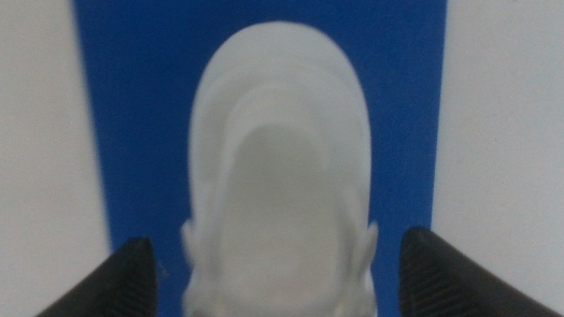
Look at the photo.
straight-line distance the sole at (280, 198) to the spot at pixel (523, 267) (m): 0.089
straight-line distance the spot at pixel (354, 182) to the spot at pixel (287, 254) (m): 0.034
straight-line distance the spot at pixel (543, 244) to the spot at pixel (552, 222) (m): 0.008
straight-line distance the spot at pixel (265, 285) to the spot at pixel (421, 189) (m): 0.064
